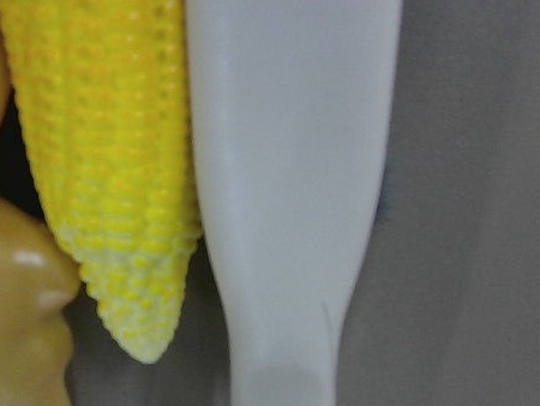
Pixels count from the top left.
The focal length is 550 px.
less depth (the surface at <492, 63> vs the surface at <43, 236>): surface at <43, 236>
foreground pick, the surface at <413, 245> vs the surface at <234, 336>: surface at <234, 336>
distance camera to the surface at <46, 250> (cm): 12
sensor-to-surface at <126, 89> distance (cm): 10
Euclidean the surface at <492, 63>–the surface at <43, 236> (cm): 12
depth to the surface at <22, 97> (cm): 11
